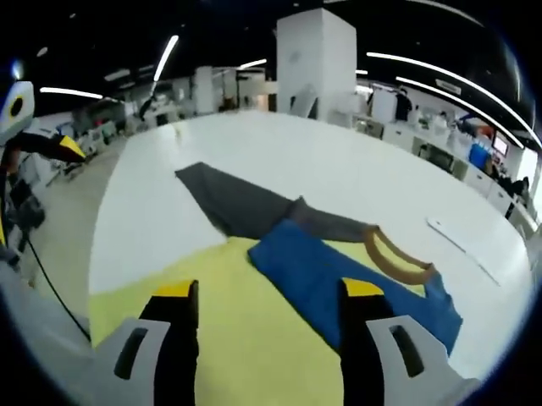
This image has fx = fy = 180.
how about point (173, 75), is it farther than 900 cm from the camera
no
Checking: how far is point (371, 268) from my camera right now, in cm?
19.4 cm
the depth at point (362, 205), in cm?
31.2 cm
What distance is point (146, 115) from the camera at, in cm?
378.4 cm
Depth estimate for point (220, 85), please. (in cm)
466.1 cm
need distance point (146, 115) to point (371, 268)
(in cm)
569.8 cm
